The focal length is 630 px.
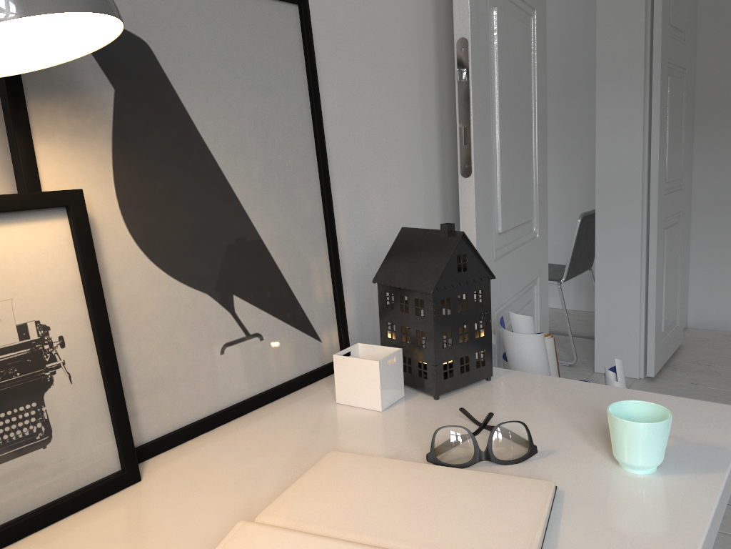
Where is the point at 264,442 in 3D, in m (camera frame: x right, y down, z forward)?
(-0.13, 0.22, 0.80)

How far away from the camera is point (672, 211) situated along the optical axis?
3.14 meters

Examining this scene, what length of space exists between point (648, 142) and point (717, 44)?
123cm

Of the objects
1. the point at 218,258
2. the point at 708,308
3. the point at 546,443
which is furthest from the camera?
the point at 708,308

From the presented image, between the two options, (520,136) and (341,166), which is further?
(520,136)

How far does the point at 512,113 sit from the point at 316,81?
2.10 ft

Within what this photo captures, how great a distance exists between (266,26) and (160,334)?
1.59 feet

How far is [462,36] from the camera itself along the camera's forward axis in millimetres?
1233

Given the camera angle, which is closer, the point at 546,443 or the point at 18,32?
the point at 18,32

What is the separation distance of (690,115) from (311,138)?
3378 millimetres

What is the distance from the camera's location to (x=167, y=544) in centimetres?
60

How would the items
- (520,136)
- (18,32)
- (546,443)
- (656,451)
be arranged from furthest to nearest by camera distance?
(520,136), (546,443), (656,451), (18,32)

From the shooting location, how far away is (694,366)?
127 inches

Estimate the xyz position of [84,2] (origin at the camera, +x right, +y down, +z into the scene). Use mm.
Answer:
(-212, -204, 479)

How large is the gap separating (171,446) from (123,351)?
0.46 ft

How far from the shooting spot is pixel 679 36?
3086mm

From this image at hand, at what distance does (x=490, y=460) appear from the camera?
0.71 metres

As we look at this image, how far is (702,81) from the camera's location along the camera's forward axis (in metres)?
3.70

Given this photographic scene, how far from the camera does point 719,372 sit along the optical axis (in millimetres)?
3119

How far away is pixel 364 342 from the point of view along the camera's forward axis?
4.19 feet

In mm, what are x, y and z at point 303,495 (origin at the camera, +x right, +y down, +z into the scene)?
(-63, 225, 642)

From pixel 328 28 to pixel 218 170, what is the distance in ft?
1.36

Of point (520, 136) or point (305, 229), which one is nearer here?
point (305, 229)
